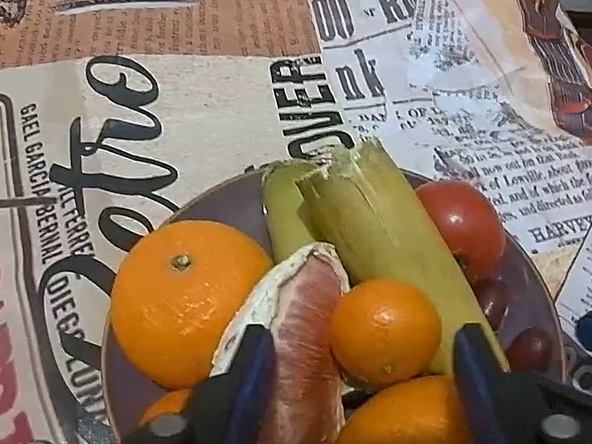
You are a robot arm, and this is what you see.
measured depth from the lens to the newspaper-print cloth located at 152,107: 29.8 centimetres.
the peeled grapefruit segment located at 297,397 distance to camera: 13.2 centimetres.
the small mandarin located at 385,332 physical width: 3.4 centimetres.
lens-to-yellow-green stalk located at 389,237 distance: 16.0 centimetres.
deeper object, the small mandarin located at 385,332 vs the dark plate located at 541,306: The dark plate.
